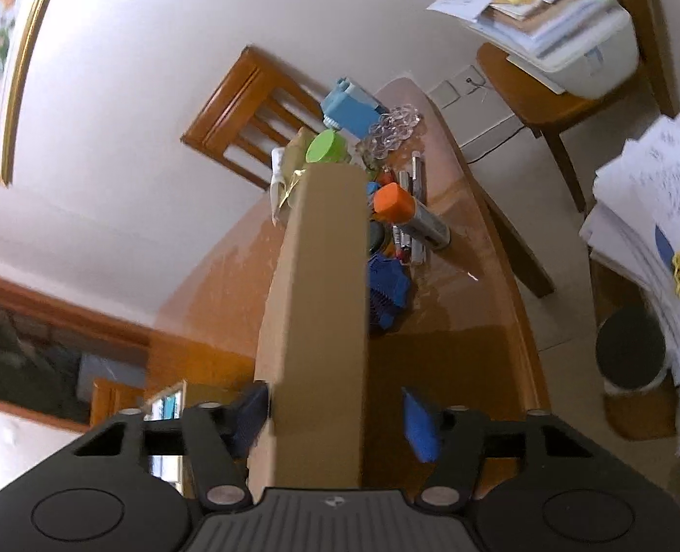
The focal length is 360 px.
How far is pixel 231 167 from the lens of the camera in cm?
116.0

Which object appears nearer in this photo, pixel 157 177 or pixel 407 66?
pixel 407 66

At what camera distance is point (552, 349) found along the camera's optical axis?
89.2 cm

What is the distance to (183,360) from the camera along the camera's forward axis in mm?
715

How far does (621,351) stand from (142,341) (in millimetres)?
2632

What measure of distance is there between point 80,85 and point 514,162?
156.2 centimetres

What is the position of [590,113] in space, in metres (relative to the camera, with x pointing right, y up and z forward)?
(0.563, 0.381, 0.612)

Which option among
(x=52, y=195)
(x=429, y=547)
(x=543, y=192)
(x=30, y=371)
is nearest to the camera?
(x=429, y=547)

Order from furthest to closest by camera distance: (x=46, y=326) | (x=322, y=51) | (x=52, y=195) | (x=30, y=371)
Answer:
(x=30, y=371) > (x=46, y=326) > (x=52, y=195) > (x=322, y=51)

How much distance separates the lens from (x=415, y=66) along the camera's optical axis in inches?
38.94

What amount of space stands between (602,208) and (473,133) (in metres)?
0.92

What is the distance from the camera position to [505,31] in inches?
22.74

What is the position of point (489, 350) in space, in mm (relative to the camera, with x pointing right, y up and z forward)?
(116, -56, 258)

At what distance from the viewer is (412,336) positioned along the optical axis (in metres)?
0.32

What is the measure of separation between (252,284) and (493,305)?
1.346 ft

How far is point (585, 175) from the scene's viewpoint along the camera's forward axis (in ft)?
3.04

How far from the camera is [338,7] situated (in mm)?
816

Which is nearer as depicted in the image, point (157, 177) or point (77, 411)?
point (157, 177)

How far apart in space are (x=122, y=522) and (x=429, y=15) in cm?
116.8

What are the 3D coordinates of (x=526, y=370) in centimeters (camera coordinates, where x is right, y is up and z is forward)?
(13.6, -6.6, 23.1)

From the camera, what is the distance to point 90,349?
2376mm

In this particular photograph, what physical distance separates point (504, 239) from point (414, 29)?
0.69m
